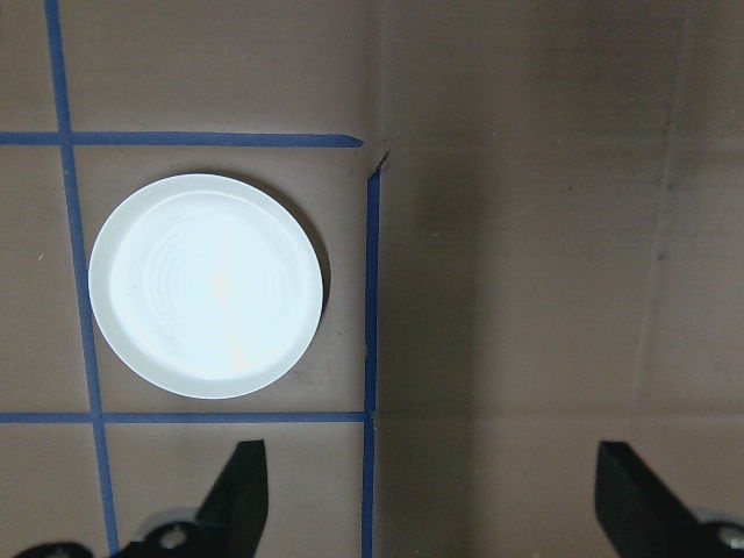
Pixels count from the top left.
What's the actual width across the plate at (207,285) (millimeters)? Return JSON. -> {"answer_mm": 186}
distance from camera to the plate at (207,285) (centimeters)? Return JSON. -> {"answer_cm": 44.0}
